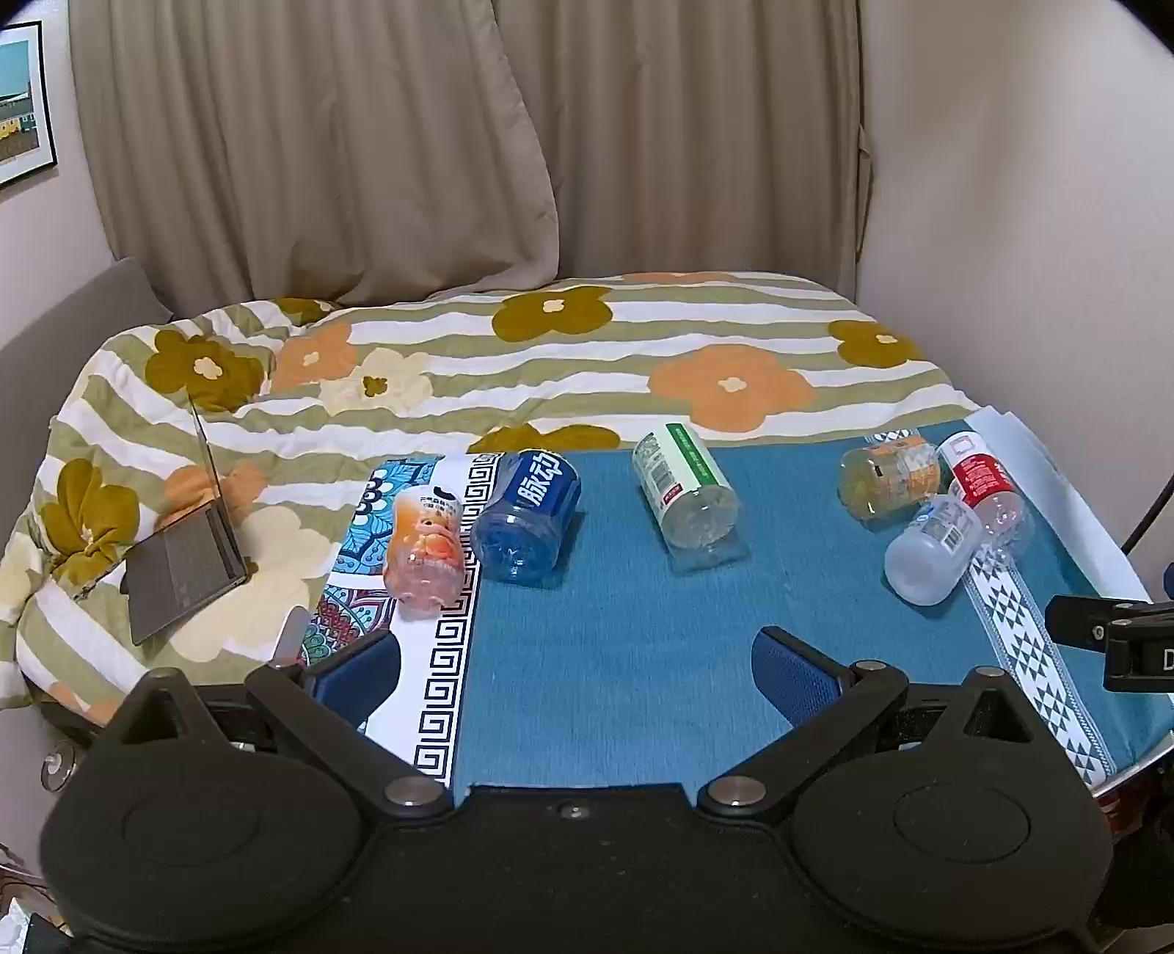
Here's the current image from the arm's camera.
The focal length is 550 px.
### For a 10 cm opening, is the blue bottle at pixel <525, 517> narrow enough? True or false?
true

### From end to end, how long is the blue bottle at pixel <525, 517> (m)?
0.102 m

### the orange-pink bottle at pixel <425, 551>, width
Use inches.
2.1 in

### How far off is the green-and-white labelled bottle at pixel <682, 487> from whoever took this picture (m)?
0.379 m

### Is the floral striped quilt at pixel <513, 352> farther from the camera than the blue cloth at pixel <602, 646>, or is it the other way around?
the floral striped quilt

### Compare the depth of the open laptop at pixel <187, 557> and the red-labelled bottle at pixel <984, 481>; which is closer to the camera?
the red-labelled bottle

